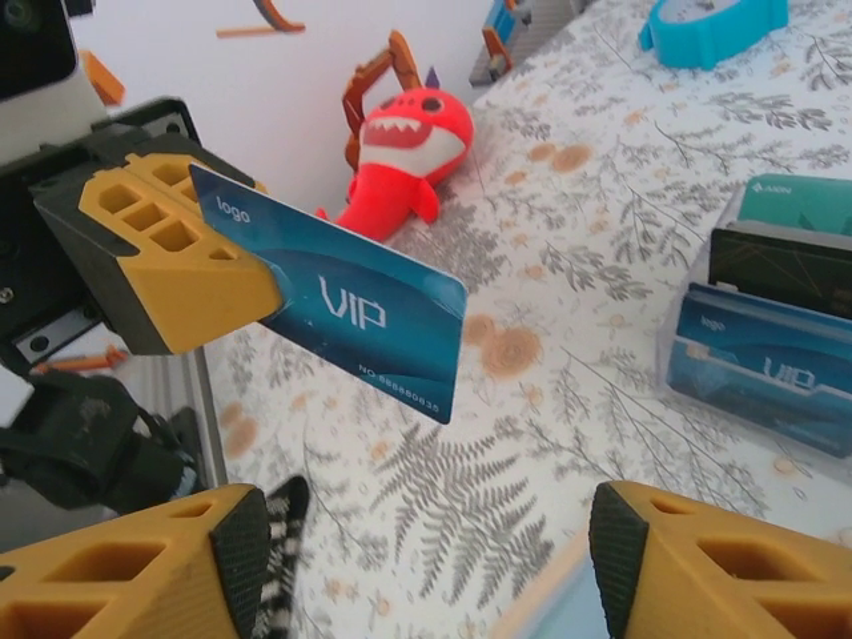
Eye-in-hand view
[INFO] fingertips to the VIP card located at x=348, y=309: 2.4 inches.
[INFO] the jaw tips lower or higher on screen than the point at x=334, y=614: Higher.
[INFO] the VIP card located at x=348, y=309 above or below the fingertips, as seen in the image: Above.
